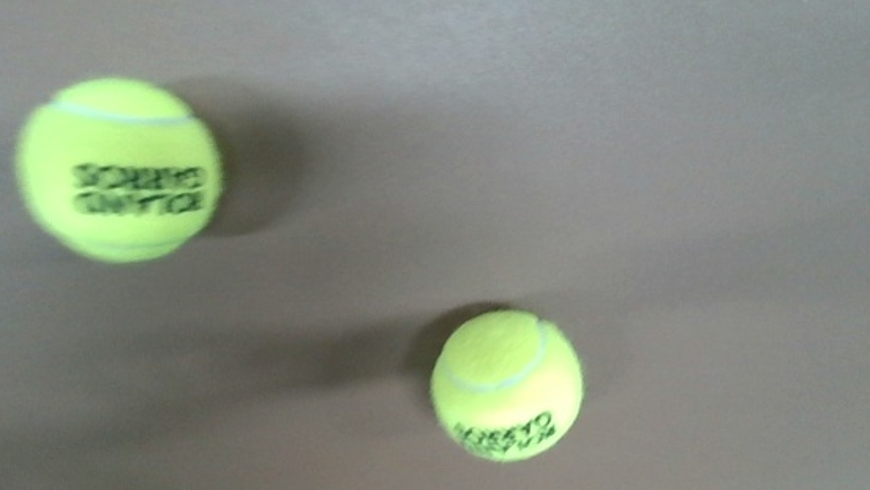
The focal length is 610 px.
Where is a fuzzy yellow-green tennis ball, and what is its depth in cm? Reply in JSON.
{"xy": [120, 176], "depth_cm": 20.7}
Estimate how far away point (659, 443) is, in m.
0.34
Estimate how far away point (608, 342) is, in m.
0.32
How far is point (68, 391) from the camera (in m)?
0.29
